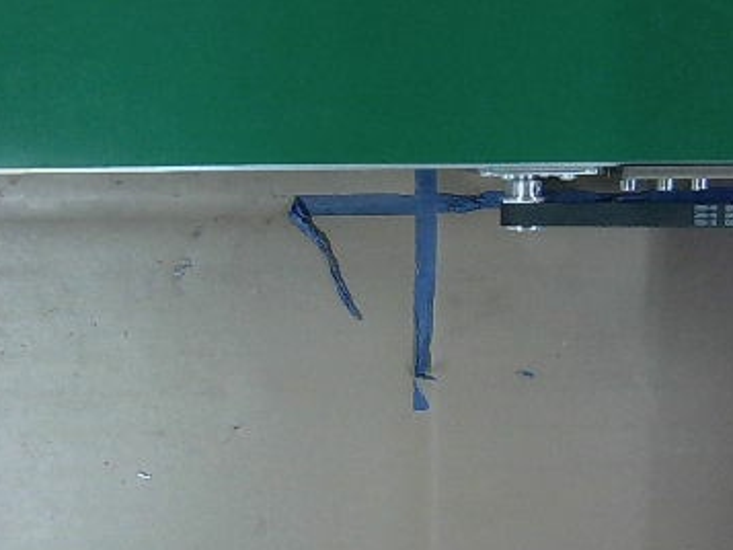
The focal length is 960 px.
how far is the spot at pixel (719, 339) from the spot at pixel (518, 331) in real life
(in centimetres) Just about 9.7cm.
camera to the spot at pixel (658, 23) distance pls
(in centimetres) Its depth is about 38.5cm.
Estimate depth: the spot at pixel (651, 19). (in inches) Its depth is about 15.2in.
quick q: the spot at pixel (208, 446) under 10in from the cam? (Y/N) N
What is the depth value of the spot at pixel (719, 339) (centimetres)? The depth is 47.1cm.
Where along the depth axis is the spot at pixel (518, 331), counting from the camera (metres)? The camera is 0.468m from the spot at pixel (518, 331).
